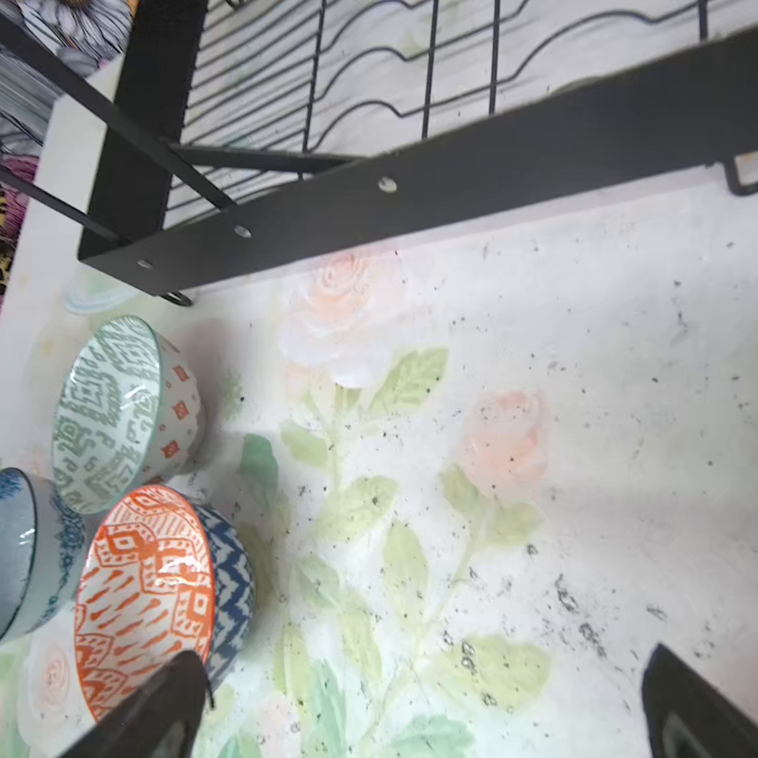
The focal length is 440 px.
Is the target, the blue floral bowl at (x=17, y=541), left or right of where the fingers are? left
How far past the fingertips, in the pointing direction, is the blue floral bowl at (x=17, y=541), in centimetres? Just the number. 22.2
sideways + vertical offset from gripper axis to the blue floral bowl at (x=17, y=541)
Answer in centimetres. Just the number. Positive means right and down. [-32.3, 15.5]
